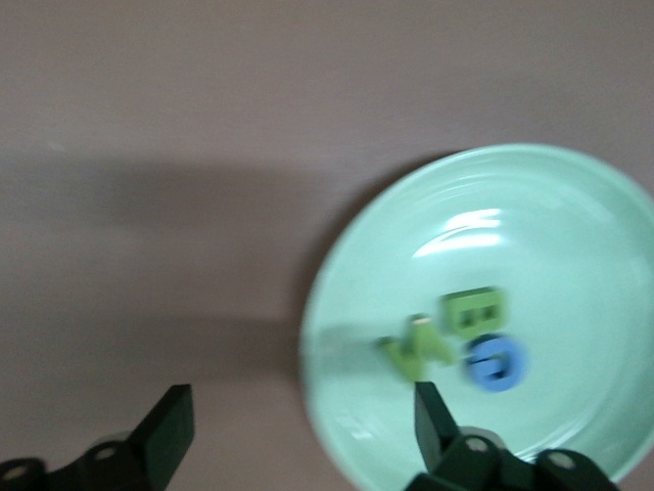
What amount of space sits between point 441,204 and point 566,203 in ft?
0.213

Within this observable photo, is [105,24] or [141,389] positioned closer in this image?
[105,24]

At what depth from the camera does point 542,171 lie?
0.193m

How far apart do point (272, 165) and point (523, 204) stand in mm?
129

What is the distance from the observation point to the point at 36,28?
0.181 m

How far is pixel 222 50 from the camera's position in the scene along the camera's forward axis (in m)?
0.188

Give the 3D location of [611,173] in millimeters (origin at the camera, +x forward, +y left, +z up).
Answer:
(191, -137, 36)

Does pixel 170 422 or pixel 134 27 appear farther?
pixel 134 27

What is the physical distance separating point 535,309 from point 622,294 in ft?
0.153

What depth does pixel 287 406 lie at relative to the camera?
213 millimetres

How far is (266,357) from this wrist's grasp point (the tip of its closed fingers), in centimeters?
5.1

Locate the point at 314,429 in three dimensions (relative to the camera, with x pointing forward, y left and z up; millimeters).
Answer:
(216, 8, -100)

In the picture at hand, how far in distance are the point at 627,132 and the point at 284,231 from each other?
0.623 feet

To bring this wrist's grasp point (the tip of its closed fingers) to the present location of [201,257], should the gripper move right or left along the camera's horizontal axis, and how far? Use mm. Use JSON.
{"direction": "left", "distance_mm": 54}

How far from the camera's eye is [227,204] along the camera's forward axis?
19.8 cm

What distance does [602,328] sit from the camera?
0.214 metres

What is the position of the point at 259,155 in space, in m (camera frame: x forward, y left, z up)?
(0.196, 0.035, 0.045)

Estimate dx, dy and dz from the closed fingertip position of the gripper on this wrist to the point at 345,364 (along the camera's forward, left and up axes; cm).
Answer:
(4.1, -1.9, -0.1)

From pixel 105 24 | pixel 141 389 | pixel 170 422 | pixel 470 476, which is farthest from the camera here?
pixel 141 389

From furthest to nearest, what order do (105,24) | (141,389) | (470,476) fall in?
(141,389), (105,24), (470,476)

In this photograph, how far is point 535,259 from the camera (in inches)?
8.20

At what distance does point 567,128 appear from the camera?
0.206 m

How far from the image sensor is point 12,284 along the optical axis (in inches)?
7.65

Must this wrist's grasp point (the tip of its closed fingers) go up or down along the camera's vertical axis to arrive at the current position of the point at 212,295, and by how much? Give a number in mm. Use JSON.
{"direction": "up", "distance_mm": 35}

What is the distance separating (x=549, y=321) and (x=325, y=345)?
0.122 m

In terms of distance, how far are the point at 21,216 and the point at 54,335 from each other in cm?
6.1

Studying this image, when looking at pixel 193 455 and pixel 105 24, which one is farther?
pixel 193 455
